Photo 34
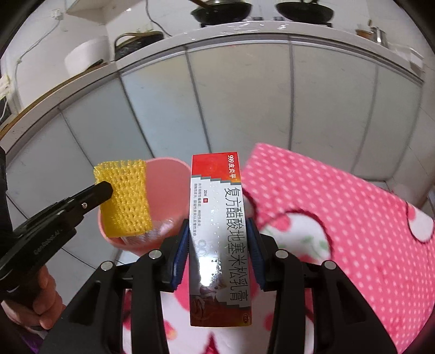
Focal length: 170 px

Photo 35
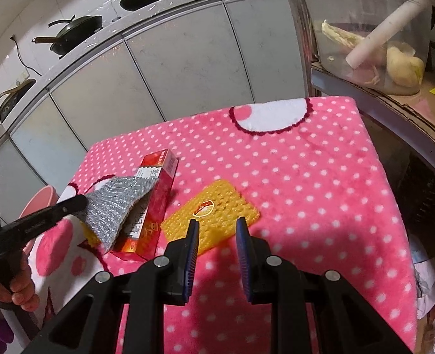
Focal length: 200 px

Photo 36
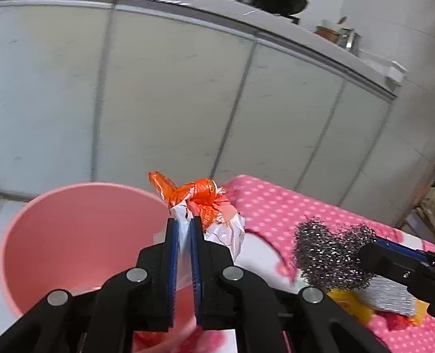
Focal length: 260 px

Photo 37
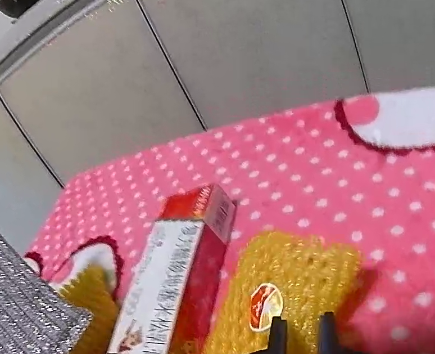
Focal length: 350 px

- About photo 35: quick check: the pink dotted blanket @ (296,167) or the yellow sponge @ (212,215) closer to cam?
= yellow sponge
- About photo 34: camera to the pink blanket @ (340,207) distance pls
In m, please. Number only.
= 0.211
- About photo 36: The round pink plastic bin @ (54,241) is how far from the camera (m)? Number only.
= 0.273
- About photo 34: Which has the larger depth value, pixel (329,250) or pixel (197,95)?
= pixel (197,95)
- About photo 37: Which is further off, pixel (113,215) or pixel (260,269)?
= pixel (113,215)
